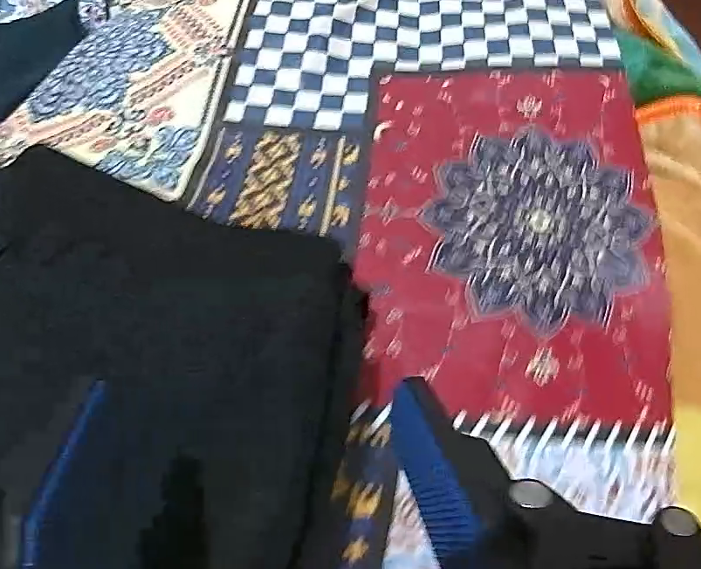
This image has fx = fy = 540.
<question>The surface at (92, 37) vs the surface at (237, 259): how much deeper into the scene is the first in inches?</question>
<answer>5.1 inches.</answer>
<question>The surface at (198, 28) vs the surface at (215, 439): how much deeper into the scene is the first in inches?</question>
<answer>6.4 inches.</answer>
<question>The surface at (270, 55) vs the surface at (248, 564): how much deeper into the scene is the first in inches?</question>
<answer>7.2 inches.</answer>
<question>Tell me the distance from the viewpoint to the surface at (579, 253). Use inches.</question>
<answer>9.9 inches.</answer>
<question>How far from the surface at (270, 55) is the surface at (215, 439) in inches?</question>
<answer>10.1 inches.</answer>
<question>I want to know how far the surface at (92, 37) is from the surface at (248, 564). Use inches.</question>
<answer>14.7 inches.</answer>
